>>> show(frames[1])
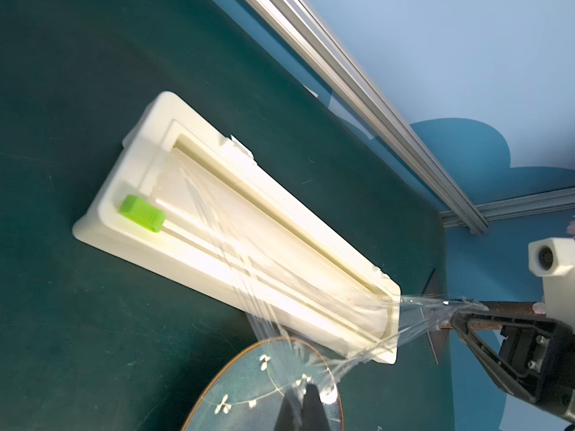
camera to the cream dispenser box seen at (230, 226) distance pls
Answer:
25.2 cm
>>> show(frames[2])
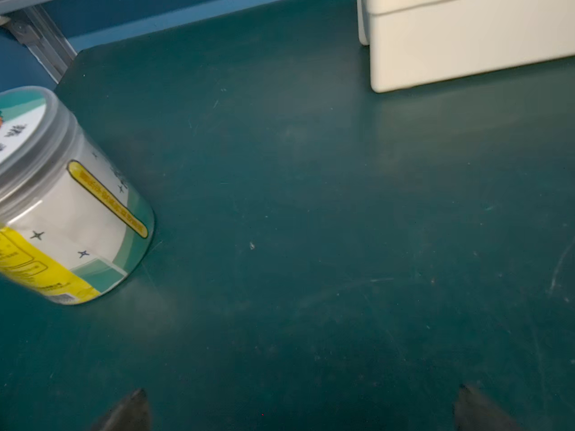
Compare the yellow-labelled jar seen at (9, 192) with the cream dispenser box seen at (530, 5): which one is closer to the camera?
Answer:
The yellow-labelled jar
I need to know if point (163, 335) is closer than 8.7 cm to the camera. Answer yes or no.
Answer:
No
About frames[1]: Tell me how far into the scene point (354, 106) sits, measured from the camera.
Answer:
38.4 cm
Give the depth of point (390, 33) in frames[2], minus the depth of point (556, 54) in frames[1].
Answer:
-15.3 cm
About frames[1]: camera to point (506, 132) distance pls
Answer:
47.9 cm
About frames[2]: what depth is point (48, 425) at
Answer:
15.4 cm
